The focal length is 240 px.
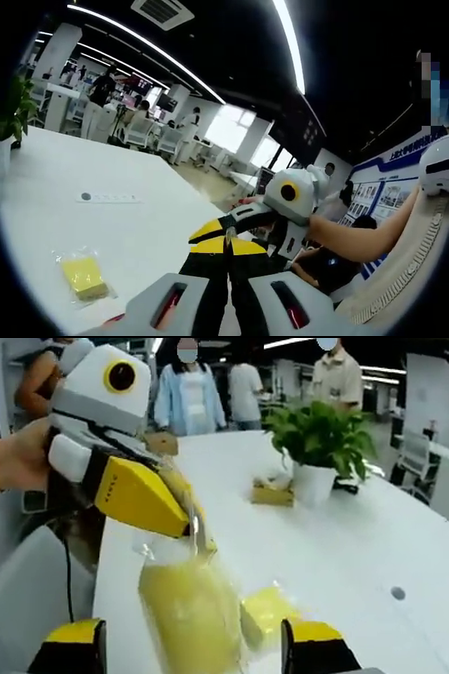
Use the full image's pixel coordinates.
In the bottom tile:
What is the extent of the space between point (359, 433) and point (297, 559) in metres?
0.436

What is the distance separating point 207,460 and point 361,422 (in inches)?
29.70

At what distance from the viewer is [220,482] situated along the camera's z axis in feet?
3.030

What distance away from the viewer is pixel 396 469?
2817mm

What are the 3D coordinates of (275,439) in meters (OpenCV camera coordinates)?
(0.178, -0.227, 0.792)

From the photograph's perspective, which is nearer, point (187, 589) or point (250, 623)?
point (187, 589)

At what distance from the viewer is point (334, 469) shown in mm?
701

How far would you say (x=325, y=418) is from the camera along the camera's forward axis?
2.050 feet

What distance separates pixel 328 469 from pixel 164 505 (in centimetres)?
69.7

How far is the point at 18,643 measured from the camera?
20.9cm

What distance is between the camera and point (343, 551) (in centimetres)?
54.4

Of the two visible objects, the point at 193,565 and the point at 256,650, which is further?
the point at 256,650

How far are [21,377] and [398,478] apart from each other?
4922 mm

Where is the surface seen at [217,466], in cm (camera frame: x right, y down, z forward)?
(-3.0, -18.3, 111.1)

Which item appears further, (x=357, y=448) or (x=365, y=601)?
(x=357, y=448)

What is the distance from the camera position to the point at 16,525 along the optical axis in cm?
159.2

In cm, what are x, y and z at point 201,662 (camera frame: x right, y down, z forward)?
(-0.8, 6.8, 9.0)

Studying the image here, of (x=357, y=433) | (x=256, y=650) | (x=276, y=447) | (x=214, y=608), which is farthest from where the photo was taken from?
(x=276, y=447)

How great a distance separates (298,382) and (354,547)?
5.482 m

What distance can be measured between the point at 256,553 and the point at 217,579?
454mm

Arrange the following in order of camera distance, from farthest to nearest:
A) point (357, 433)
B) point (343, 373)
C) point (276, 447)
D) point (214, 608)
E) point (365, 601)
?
point (343, 373) > point (276, 447) > point (357, 433) > point (365, 601) > point (214, 608)

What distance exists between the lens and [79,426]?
13.5cm

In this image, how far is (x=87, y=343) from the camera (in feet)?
0.467
